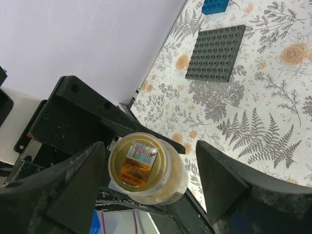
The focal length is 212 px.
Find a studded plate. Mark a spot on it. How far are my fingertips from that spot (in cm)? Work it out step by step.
Where the fingertips would meet: pixel (149, 145), depth: about 14.9 cm
Studded plate: pixel (215, 53), depth: about 48.9 cm
Forward = object depth - fingertip depth = 48.9 - 14.9 = 34.0 cm
Right of the fingertips: about 15.1 cm
Down from the fingertips: about -17.1 cm
Total distance = sqrt(forward^2 + right^2 + down^2) = sqrt(34.0^2 + 15.1^2 + (-17.1)^2) = 40.9 cm
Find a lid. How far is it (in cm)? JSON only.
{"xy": [140, 163], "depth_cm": 13.3}
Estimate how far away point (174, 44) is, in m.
0.629
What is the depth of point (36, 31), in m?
0.578
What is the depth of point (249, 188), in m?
0.069
